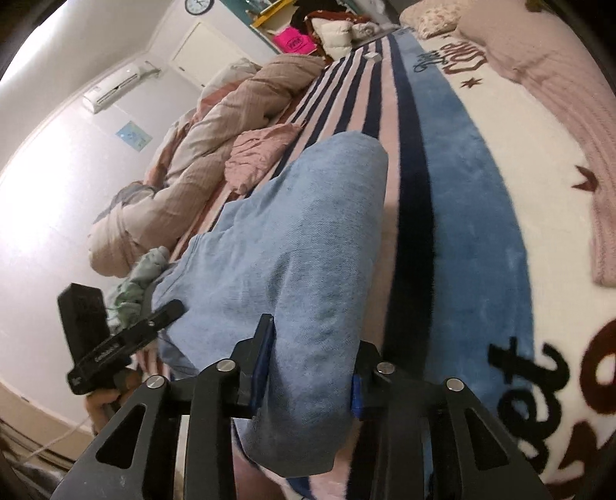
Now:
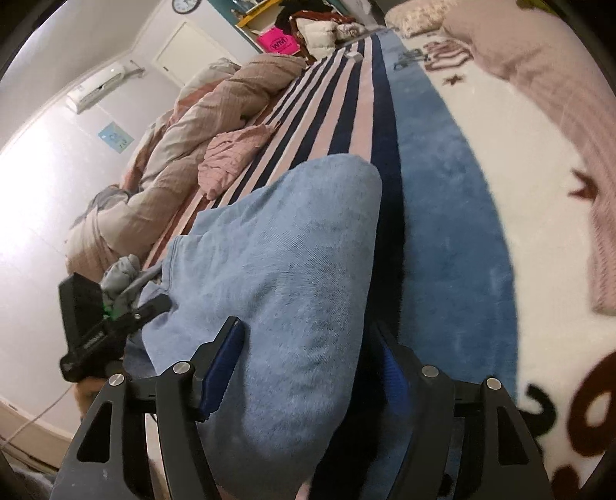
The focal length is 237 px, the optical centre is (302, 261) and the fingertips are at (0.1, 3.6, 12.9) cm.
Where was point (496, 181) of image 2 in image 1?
[511, 175]
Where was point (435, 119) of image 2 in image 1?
[456, 120]
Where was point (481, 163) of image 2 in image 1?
[497, 160]
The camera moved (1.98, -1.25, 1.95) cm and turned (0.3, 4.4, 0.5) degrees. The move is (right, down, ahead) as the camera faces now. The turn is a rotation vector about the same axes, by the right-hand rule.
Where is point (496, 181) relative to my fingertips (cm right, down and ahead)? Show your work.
In image 1: (511, 175)
Lens distortion: too large to triangulate
Depth by eye ≈ 11.5 cm
Right of the camera ≈ 13.4 cm
Down from the camera ≈ -5.5 cm
From the fingertips = (right, down, depth) - fingertips = (13.4, -5.5, 11.5) - (0.1, 3.6, 12.9) = (13.3, -9.1, -1.4) cm
Would the fingertips close on that exact spot? no
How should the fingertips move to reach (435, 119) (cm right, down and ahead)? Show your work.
In image 1: (456, 120)
Lens distortion: too large to triangulate
Depth by eye ≈ 18.7 cm
Right of the camera ≈ 14.0 cm
Down from the camera ≈ -15.0 cm
From the fingertips = (right, down, depth) - fingertips = (14.0, -15.0, 18.7) - (0.1, 3.6, 12.9) = (13.9, -18.6, 5.8) cm
Would the fingertips close on that exact spot? no
